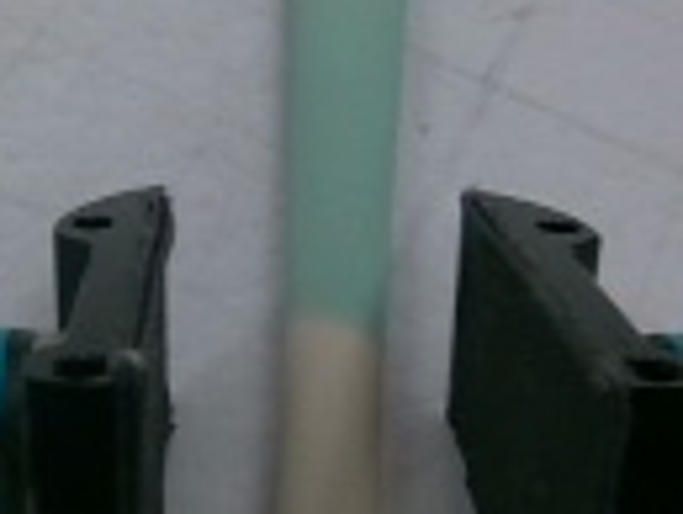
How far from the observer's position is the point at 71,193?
0.120 meters

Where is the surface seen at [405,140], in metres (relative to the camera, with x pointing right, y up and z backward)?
(0.007, 0.013, -0.129)

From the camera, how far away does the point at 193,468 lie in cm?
10.8

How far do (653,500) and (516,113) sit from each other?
0.067 m

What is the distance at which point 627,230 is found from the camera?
0.419ft

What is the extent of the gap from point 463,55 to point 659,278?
33 millimetres

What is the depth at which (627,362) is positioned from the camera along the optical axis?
0.074m

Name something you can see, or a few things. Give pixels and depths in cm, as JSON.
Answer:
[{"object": "mint-and-cream utensil handle", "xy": [341, 76], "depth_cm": 12.7}]

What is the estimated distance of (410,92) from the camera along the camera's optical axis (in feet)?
0.434

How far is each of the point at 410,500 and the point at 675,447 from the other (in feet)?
0.138

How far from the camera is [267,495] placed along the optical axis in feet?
0.356

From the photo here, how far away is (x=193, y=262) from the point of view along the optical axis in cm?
11.8

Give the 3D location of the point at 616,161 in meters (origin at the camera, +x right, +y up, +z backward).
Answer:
(0.030, 0.011, -0.132)

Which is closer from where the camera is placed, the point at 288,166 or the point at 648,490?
the point at 648,490

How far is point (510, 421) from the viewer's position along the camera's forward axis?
87mm

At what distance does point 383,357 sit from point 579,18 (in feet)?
0.169
